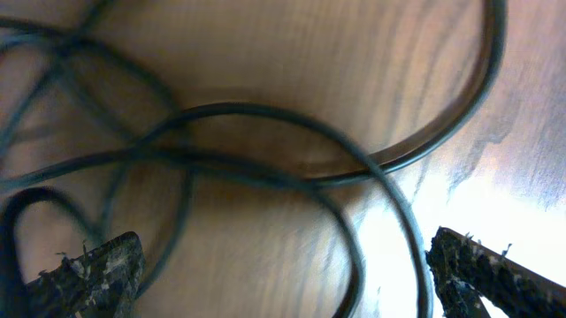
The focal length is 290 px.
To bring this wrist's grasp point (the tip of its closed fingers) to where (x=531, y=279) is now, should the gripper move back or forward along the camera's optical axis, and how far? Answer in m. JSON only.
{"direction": "back", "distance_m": 0.032}

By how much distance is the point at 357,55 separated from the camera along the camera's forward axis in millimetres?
119

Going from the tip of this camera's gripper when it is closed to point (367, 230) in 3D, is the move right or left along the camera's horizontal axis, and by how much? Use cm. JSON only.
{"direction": "right", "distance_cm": 4.0}

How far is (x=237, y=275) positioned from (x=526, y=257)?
0.131 m

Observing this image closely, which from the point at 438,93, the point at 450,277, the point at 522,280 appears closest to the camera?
the point at 522,280

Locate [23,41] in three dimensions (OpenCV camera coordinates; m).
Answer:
(-0.115, -0.052, 0.128)

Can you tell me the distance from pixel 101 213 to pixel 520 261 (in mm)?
195

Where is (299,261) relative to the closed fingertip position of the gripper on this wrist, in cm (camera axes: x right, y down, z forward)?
(0.9, 1.3, 3.9)

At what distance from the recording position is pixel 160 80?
4.96 inches

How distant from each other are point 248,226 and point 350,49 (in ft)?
0.294

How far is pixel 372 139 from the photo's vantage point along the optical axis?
124mm

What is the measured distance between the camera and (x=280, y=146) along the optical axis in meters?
0.127

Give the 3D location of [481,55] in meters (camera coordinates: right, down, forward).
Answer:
(0.082, -0.042, 0.116)

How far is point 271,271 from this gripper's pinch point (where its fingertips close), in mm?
46

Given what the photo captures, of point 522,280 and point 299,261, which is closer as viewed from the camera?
point 522,280

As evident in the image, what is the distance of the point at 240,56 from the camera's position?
0.122 meters

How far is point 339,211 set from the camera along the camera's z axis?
0.423ft

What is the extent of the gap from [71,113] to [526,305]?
172mm

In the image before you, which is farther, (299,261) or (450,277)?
(299,261)

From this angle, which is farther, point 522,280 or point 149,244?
point 149,244

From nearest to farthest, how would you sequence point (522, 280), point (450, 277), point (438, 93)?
point (522, 280)
point (450, 277)
point (438, 93)

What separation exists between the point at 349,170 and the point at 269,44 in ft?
0.210

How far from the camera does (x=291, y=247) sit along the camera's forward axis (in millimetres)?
133

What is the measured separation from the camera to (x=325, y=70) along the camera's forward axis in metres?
0.121

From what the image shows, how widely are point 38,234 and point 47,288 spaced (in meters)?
0.106

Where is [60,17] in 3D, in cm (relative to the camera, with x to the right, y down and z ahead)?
(-9.7, -6.2, 12.5)

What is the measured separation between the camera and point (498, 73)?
0.117 metres
